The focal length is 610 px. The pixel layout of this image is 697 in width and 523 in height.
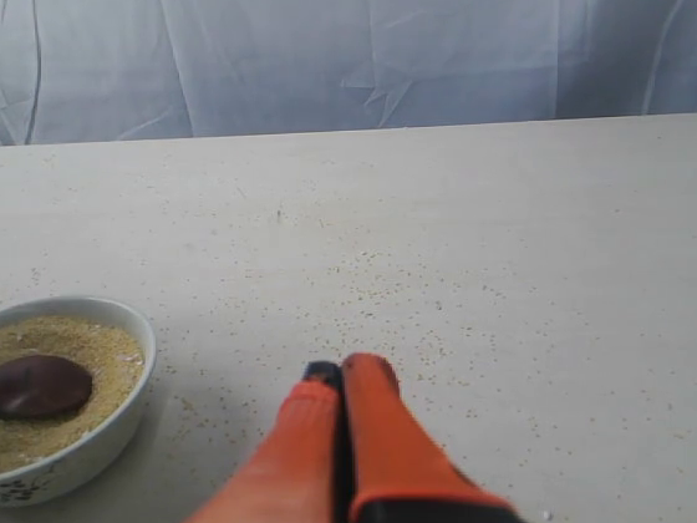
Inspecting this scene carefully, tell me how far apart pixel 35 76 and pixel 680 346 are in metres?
0.73

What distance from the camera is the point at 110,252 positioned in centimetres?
49.2

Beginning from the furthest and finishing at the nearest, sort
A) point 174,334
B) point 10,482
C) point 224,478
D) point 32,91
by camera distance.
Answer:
point 32,91
point 174,334
point 224,478
point 10,482

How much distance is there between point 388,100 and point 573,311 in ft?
1.34

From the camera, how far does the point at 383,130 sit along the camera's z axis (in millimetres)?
696

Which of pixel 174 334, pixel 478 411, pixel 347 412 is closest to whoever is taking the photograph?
pixel 347 412

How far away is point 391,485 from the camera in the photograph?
0.08 metres

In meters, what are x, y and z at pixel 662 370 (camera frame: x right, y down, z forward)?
(0.184, 0.064, 0.369)

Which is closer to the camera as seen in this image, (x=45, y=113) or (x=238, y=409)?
(x=238, y=409)

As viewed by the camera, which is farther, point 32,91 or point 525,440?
point 32,91

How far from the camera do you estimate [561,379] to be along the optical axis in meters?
0.36

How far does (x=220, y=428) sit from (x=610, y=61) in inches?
24.03

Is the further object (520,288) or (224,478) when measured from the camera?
(520,288)

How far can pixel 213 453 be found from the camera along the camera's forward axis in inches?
13.08

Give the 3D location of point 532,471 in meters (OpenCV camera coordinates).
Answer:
(0.093, 0.106, 0.318)

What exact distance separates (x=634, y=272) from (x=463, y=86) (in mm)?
358

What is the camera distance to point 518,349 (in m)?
0.38

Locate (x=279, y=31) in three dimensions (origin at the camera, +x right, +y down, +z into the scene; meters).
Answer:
(-0.078, -0.259, 0.686)

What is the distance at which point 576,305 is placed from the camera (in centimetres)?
41.5

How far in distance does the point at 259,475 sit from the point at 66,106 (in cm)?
78.6

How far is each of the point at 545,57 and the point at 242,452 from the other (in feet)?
1.90

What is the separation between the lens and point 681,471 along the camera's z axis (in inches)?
12.44

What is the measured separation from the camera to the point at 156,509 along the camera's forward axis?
30.5 cm
